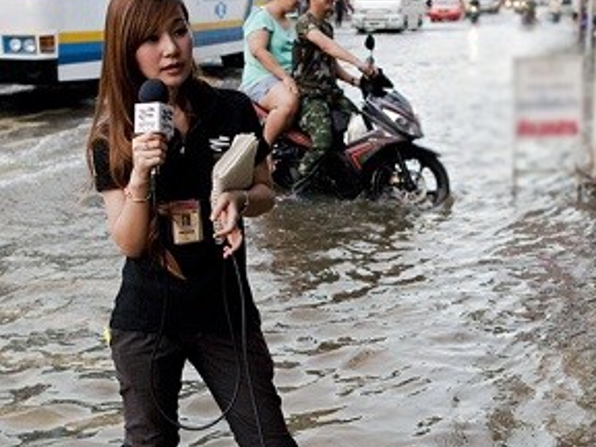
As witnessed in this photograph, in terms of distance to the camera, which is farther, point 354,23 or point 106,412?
point 354,23

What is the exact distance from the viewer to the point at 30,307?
17.3 ft

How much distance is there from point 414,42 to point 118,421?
1.98m

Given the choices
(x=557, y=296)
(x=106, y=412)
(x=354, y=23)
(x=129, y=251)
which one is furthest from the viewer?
(x=354, y=23)

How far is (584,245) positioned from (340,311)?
183 centimetres

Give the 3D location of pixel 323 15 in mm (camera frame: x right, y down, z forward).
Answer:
(178, -1422, 7017)

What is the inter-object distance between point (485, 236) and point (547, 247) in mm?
466

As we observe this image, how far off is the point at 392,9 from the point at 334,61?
0.53m

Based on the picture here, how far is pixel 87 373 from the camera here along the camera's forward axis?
440cm

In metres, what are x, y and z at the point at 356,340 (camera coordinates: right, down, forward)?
(0.27, 0.54, 4.77)

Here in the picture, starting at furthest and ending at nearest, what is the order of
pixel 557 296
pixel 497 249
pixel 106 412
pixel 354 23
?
pixel 354 23 > pixel 497 249 > pixel 557 296 > pixel 106 412

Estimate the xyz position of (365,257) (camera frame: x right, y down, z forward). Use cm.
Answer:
(40, 20, 615)

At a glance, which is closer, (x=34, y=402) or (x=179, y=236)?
(x=179, y=236)

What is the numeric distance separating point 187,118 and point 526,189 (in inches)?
52.0

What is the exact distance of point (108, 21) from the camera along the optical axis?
2.53 metres

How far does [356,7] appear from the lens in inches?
424

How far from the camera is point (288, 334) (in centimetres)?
487

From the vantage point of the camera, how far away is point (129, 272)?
103 inches

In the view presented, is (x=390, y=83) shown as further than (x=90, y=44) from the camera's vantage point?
No

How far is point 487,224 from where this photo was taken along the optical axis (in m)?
6.82

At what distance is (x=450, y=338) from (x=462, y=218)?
2.35m

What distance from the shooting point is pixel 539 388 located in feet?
13.6

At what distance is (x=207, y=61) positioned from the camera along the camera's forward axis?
57.4 feet
